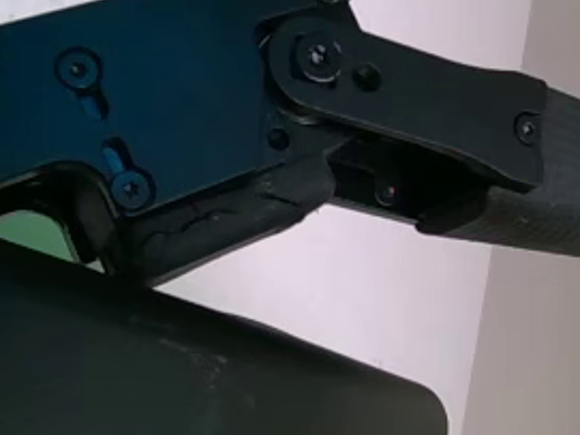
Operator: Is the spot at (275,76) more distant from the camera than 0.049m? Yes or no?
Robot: Yes
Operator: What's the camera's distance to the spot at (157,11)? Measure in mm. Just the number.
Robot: 88
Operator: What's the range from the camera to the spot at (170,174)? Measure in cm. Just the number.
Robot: 8.5
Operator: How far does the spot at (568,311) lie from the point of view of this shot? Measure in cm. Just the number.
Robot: 85.1
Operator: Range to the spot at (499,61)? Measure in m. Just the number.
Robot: 0.741
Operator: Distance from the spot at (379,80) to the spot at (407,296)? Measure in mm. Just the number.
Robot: 484
